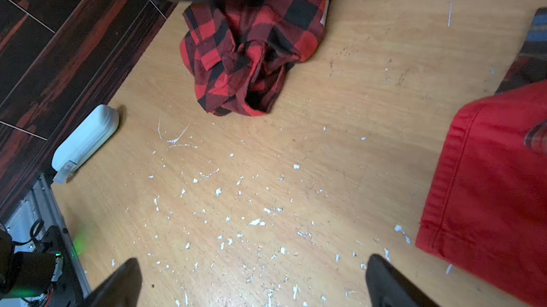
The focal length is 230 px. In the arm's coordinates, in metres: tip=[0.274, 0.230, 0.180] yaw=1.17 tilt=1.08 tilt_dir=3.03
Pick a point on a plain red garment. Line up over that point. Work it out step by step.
Plain red garment: at (500, 215)
Where the gripper would land: (329, 277)
Gap right in the image ≈ 0.141 m
Gap up in the image ≈ 0.038 m
Image right, in the arm's axes = (cos(yaw), sin(yaw)) = (cos(1.17), sin(1.17)) = (0.390, 0.921)
Image up, in the arm's axes = (-sin(yaw), cos(yaw)) = (-0.921, 0.390)
Move = gap right * image right + gap up * image up = 0.141 * (0.390, 0.921) + 0.038 * (-0.921, 0.390) = (0.020, 0.145) m
New position = tip + move = (0.274, 0.230) + (0.020, 0.145) = (0.294, 0.375) m
Distance to move = sqrt(0.020^2 + 0.145^2) = 0.146 m
Lined up before moving (within 0.02 m)? 0.146 >= 0.02, so no
